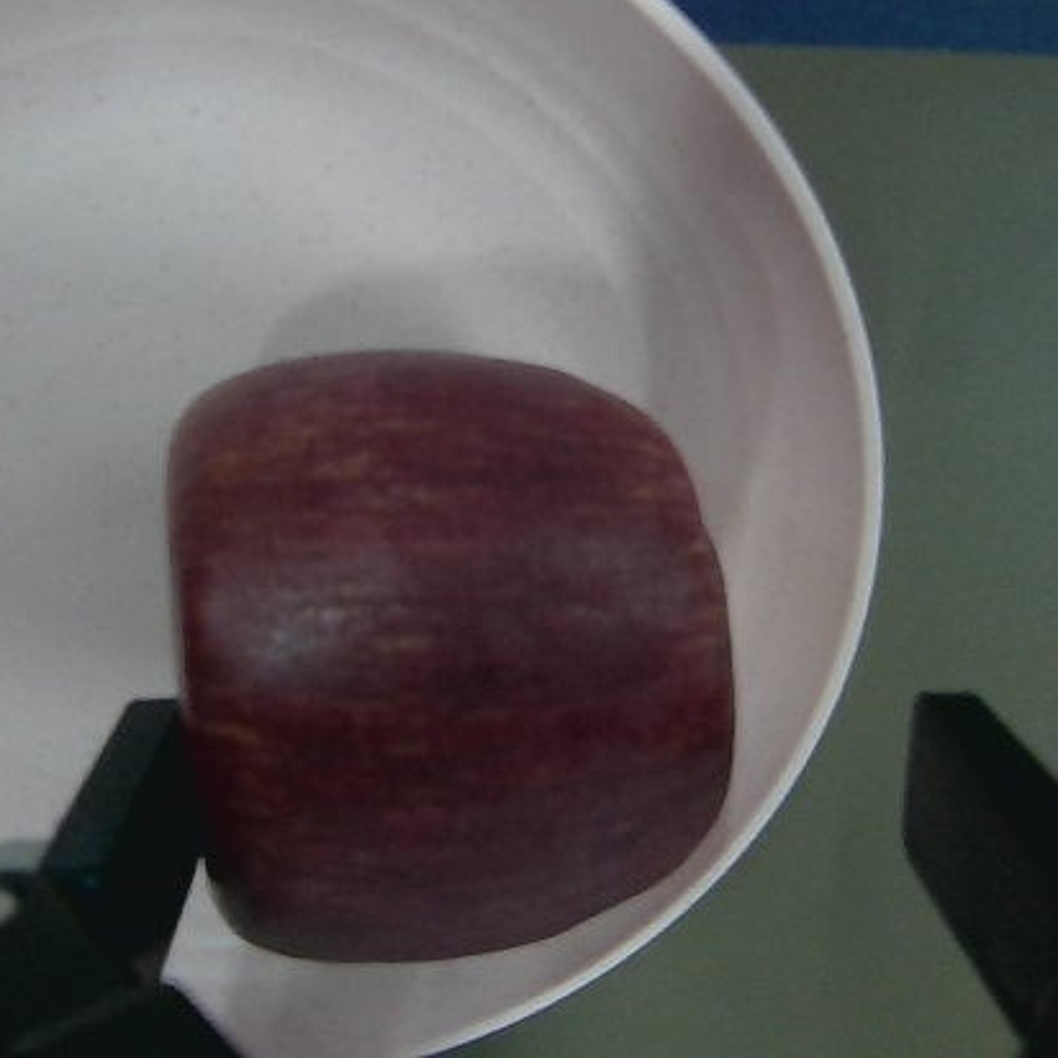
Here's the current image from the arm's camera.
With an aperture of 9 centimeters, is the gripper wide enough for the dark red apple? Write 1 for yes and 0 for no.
1

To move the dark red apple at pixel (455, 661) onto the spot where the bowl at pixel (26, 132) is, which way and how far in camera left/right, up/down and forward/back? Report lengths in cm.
Left 6.0 centimeters; up 6.6 centimeters; forward 4.5 centimeters

